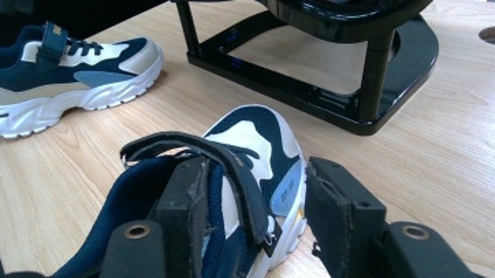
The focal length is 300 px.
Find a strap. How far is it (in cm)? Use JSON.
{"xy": [52, 49], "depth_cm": 30.4}
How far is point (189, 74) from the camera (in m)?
0.385
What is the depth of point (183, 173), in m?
0.089
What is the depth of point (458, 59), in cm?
31.1
